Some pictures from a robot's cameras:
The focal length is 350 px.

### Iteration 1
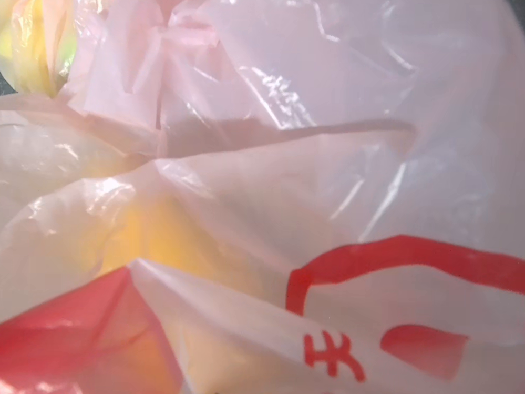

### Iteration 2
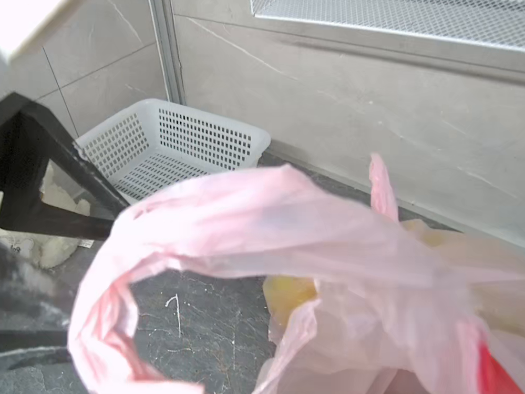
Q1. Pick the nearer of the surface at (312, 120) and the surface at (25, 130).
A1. The surface at (25, 130).

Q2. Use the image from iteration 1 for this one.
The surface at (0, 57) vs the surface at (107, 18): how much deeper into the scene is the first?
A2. 2.4 inches.

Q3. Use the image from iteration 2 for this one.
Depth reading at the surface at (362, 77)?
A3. 24.3 inches.

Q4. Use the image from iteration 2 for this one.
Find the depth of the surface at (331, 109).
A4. 26.8 inches.

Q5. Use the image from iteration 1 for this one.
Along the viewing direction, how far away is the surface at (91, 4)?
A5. 6.8 inches.

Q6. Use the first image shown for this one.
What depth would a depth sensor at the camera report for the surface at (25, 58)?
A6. 8.4 inches.

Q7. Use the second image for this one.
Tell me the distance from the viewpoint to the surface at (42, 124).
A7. 5.5 inches.

